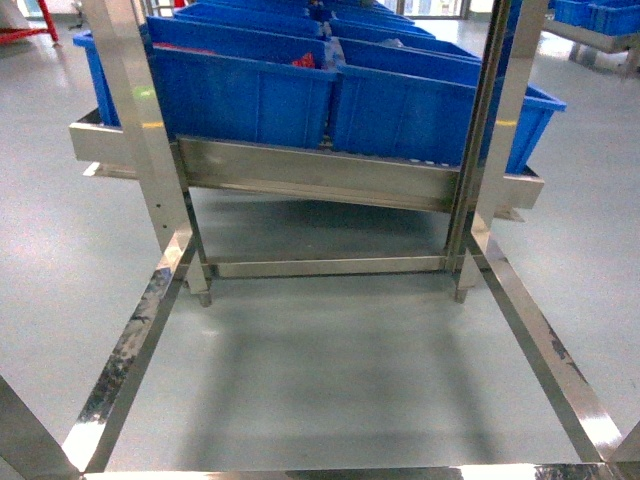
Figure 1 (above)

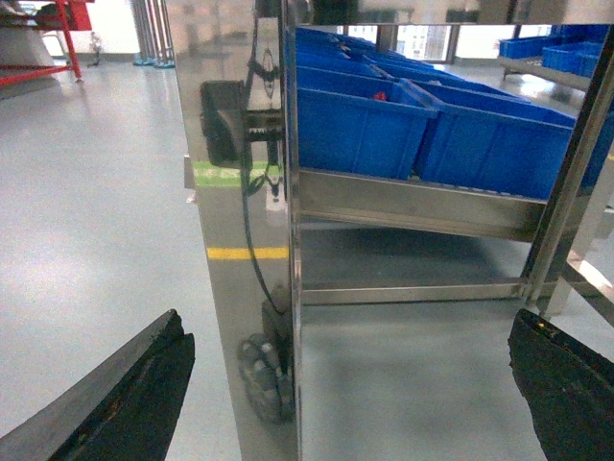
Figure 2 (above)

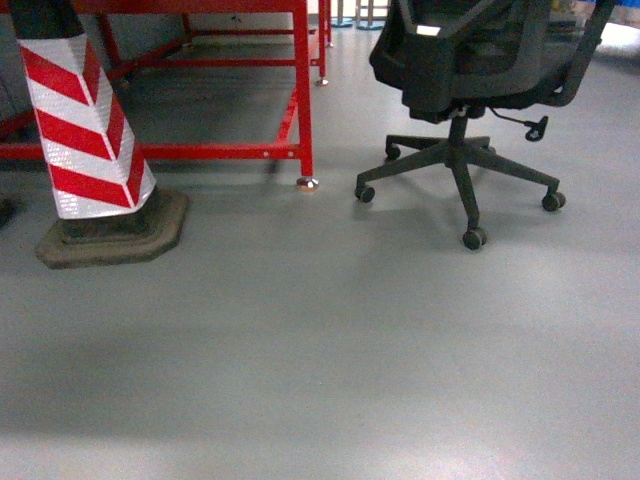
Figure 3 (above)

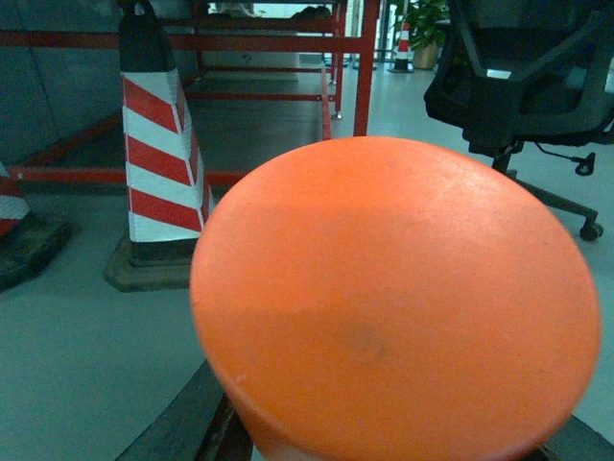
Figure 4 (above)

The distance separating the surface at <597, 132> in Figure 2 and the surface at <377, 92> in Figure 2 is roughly 54.2 cm.
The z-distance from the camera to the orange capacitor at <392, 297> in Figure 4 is 6.6 cm.
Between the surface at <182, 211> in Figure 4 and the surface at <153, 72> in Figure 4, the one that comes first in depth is the surface at <153, 72> in Figure 4.
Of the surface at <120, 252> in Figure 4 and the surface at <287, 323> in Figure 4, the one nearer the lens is the surface at <287, 323> in Figure 4.
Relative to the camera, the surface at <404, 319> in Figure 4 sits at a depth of 6.4 cm.
